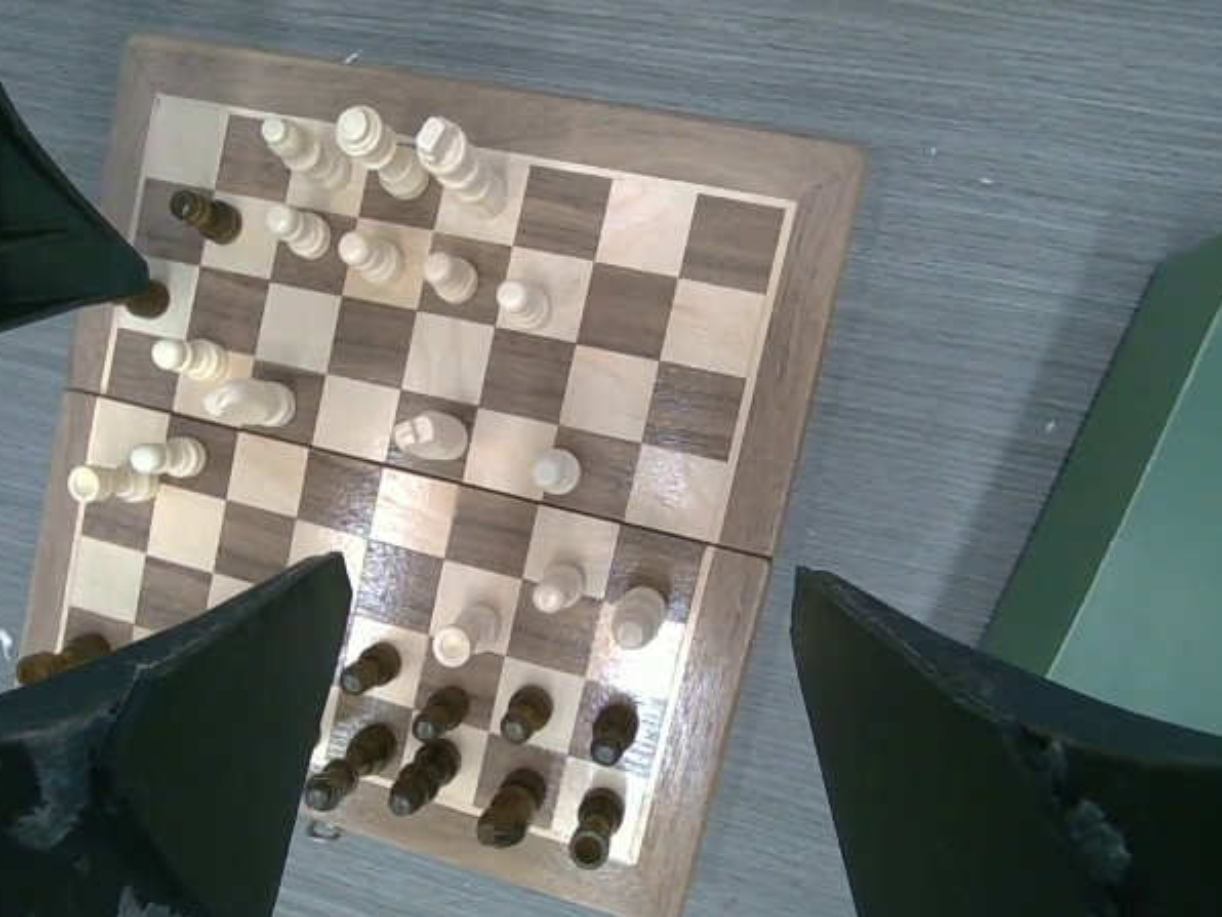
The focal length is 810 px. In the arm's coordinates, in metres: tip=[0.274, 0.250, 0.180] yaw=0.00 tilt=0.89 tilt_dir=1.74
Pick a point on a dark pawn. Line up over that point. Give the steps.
Dark pawn: pixel (437, 760)
Going straight down, the gripper lands at: (650, 543)
Gap right in the image ~ -0.075 m
Gap up in the image ~ -0.079 m
Image right, in the arm's axes = (cos(yaw), sin(yaw)) = (cos(0.00), sin(0.00)) = (1.000, 0.000)
Image up, in the arm's axes = (-sin(yaw), cos(yaw)) = (0.000, 1.000)
Move = gap right * image right + gap up * image up = -0.075 * (1.000, 0.000) + (-0.079) * (0.000, 1.000) = (-0.075, -0.079) m
Goal = tip + move = (0.274, 0.250) + (-0.075, -0.079) = (0.199, 0.171) m
Distance to move = sqrt((-0.075)**2 + (-0.079)**2) = 0.109 m
Lined up to begin with (within 0.02 m)? 0.109 >= 0.02, so no
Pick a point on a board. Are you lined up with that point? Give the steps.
Board: pixel (683, 241)
Going straight down, the gripper lands at: (650, 543)
Gap right in the image ~ 0.011 m
Gap up in the image ~ 0.106 m
Image right, in the arm's axes = (cos(yaw), sin(yaw)) = (cos(0.00), sin(0.00)) = (1.000, 0.000)
Image up, in the arm's axes = (-sin(yaw), cos(yaw)) = (0.000, 1.000)
Move = gap right * image right + gap up * image up = 0.011 * (1.000, 0.000) + 0.106 * (0.000, 1.000) = (0.011, 0.106) m
Goal = tip + move = (0.274, 0.250) + (0.011, 0.106) = (0.285, 0.356) m
Distance to move = sqrt(0.011**2 + 0.106**2) = 0.107 m
Lined up (within 0.02 m)? 0.107 >= 0.02, so no
